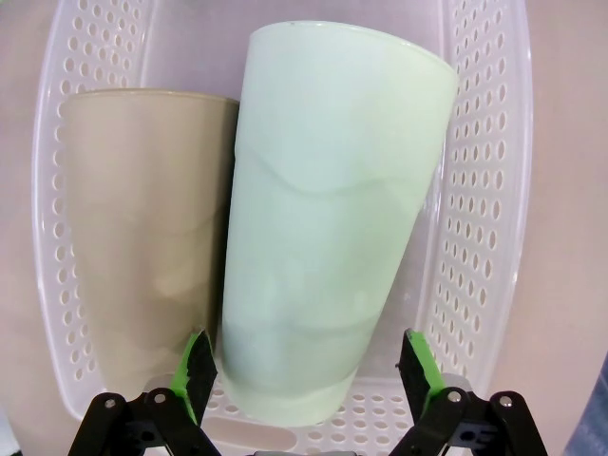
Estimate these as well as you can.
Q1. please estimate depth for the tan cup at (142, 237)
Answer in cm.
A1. 11.6 cm.

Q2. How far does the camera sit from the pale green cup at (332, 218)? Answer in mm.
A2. 110 mm.

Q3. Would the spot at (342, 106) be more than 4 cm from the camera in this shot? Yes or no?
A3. Yes.

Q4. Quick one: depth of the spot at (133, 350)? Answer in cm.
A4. 13.0 cm.

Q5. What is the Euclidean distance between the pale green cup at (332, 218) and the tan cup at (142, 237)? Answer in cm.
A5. 6.8 cm.

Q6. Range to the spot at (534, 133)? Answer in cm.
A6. 17.1 cm.

